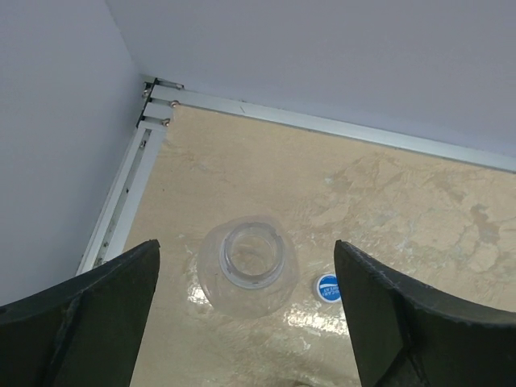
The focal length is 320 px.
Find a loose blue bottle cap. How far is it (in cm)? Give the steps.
Pixel: (328, 287)
Edges: (324, 275), (331, 302)
Size in pixels = √((331 - 324)² + (302 - 275)²) = 28 px
Physical size ≈ 2.8 cm
Depth = focal length · physical size / size in pixels = 320 · 2.8 / 28 = 32.0 cm
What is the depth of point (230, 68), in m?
0.373
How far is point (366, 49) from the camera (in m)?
0.304
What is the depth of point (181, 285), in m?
0.329
